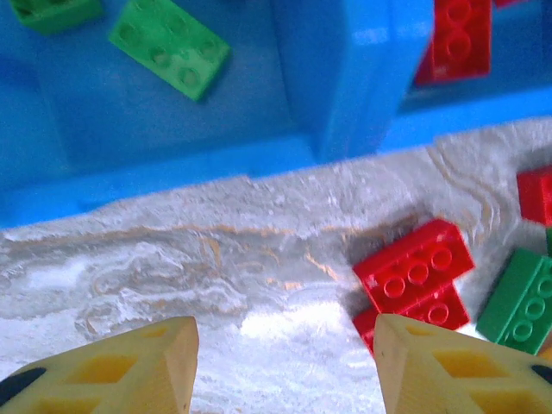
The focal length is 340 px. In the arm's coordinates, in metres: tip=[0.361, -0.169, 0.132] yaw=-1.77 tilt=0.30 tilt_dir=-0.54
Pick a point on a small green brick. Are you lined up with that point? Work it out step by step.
Small green brick: at (153, 30)
Going straight down, the gripper lands at: (265, 235)
Gap right in the picture ≈ -0.052 m
Gap up in the picture ≈ 0.106 m
Picture right, in the arm's axes = (cos(yaw), sin(yaw)) = (cos(-1.77), sin(-1.77)) = (-0.198, -0.980)
Picture up, in the arm's axes = (-sin(yaw), cos(yaw)) = (0.980, -0.198)
Move = gap right × picture right + gap up × picture up = -0.052 × (-0.198, -0.980) + 0.106 × (0.980, -0.198) = (0.114, 0.030) m
New position = tip + move = (0.361, -0.169) + (0.114, 0.030) = (0.475, -0.139) m
Distance to move = √(0.114² + 0.030²) = 0.118 m
Lined up (within 0.02 m)? 0.118 ≥ 0.02, so no
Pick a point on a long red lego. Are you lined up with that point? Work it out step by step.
Long red lego: at (533, 183)
Going straight down, the gripper lands at: (265, 235)
Gap right in the picture ≈ 0.163 m
Gap up in the picture ≈ 0.030 m
Picture right, in the arm's axes = (cos(yaw), sin(yaw)) = (cos(-1.77), sin(-1.77)) = (-0.198, -0.980)
Picture up, in the arm's axes = (-sin(yaw), cos(yaw)) = (0.980, -0.198)
Move = gap right × picture right + gap up × picture up = 0.163 × (-0.198, -0.980) + 0.030 × (0.980, -0.198) = (-0.003, -0.166) m
New position = tip + move = (0.361, -0.169) + (-0.003, -0.166) = (0.358, -0.335) m
Distance to move = √((-0.003)² + (-0.166)²) = 0.166 m
Lined up (within 0.02 m)? 0.166 ≥ 0.02, so no
